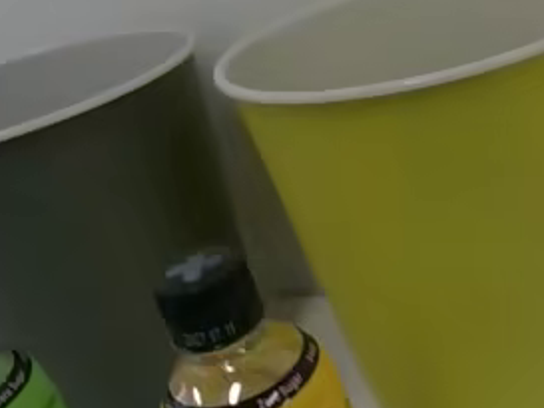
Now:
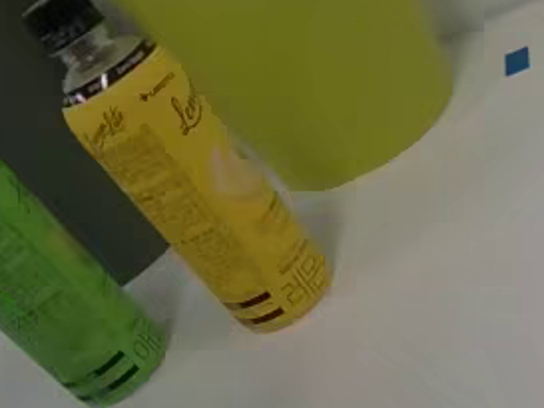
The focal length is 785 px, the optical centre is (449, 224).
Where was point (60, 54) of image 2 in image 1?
[186, 353]
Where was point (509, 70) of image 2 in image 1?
out of view
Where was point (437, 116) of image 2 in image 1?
out of view
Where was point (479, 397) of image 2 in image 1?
out of view
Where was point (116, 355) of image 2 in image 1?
out of view
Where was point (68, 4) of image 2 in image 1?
[223, 299]
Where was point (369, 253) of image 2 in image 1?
out of view
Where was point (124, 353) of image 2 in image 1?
out of view
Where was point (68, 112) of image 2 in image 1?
out of view
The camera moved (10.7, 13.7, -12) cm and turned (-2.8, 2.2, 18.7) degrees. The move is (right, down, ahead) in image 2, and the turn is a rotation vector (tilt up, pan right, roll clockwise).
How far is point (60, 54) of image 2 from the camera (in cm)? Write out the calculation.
Match in image 1: (186, 353)
Lens distortion: small
Corrected for the turn = (186, 353) rotated by (2.8, -2.2, -18.7) degrees = (205, 398)
Parallax in y = 398 - 54 = 344 px
Pixels from centre = 398 - 224 = 174 px
Depth = (focal length * move down - pixels from centre * move ahead) / parallax = (785 * 13.7 - 174 * (-12)) / 344 = (10754.5 - (-2088)) / 344 = 12842.5 / 344 = 37.3 cm
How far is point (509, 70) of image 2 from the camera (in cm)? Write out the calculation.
Match in image 1: out of view, so can't triangulate
Depth: about 57.9 cm
